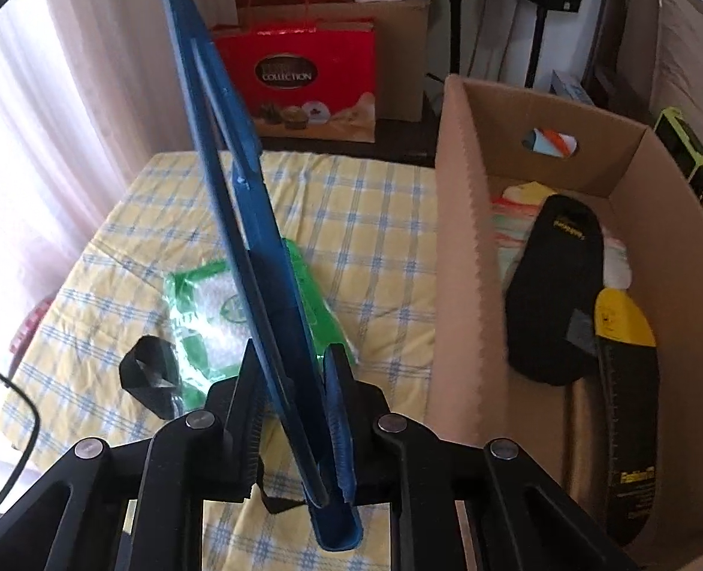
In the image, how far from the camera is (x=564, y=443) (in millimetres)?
221

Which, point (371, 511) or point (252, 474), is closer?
point (252, 474)

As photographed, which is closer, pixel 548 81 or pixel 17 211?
pixel 17 211

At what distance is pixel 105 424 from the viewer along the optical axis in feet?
0.748

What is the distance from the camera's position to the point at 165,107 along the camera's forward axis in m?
0.464

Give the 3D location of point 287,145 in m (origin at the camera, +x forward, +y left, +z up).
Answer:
(0.700, 0.125, 0.283)

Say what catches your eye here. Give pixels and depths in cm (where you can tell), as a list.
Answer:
- green-edged clear packet (238, 313)
- black strap (151, 372): 24.1 cm
- hanger (238, 193)
- open cardboard box (459, 241)

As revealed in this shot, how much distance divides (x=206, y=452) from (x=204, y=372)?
182 millimetres

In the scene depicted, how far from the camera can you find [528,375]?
0.245m

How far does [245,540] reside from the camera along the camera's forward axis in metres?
0.189

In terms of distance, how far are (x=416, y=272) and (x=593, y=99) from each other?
90.6cm

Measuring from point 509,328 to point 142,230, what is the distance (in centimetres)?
35.9

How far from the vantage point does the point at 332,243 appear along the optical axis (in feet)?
1.075

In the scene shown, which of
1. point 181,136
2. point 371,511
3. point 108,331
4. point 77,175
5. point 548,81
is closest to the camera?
point 371,511

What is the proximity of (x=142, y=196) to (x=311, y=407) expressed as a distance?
37.7 centimetres

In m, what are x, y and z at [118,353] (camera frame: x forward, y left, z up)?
(0.264, 0.193, -0.062)

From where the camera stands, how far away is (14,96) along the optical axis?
25.4 cm

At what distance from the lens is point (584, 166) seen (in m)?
0.337
